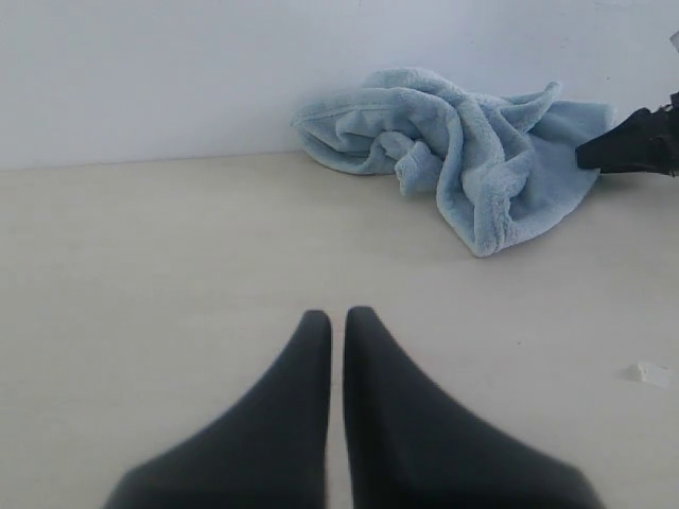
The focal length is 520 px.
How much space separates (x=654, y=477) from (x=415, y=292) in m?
0.195

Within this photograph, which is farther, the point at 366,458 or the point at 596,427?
the point at 596,427

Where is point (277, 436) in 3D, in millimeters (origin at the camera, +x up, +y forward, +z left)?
(-26, 66, 8)

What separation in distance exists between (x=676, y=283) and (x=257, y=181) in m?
0.421

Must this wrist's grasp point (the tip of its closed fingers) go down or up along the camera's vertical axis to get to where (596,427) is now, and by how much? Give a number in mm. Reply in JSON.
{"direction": "down", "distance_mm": 83}

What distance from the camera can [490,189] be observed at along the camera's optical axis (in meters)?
0.435

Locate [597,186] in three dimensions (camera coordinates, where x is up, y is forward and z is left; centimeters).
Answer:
(4.6, 54.6, -27.0)

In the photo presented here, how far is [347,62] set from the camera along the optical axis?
0.619m

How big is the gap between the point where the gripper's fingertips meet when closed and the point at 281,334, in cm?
27.8

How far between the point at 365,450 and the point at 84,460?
297 mm

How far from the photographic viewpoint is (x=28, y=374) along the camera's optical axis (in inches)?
14.72

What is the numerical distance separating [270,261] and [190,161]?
0.267 meters

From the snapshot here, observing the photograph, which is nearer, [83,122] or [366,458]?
[366,458]

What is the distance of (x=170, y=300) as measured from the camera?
1.426 feet

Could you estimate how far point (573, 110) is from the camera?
1.656ft

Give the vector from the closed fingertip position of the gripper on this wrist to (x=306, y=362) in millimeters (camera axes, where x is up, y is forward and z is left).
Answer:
(9, -30, 7)

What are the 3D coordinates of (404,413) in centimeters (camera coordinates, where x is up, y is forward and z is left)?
(-2.5, 7.3, -0.9)

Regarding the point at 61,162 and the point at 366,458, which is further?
the point at 61,162

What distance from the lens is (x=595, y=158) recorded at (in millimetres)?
493

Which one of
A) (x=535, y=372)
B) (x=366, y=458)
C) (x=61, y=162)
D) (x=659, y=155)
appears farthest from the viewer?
(x=61, y=162)

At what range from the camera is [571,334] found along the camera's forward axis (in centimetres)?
37.1

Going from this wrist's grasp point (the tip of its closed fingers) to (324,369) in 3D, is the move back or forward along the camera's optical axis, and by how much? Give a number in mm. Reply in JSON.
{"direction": "back", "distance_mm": 30}

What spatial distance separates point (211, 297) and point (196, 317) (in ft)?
0.080

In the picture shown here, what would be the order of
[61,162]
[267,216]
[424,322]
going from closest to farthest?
1. [424,322]
2. [267,216]
3. [61,162]

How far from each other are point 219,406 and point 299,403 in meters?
0.286

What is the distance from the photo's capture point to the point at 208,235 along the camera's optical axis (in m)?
0.515

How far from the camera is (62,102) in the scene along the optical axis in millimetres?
628
